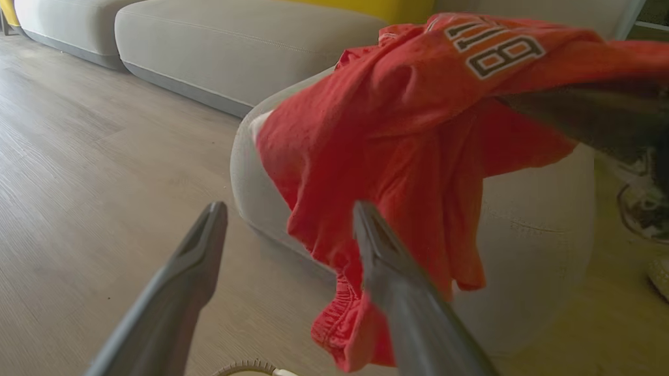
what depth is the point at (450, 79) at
~11.8 centimeters
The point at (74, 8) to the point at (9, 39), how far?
~106.6 centimeters
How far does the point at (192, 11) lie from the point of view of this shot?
~111.6 centimeters
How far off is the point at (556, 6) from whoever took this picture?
~125.5 centimeters
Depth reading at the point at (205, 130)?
~112.2 centimeters
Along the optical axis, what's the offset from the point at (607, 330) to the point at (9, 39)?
~107.8 centimeters
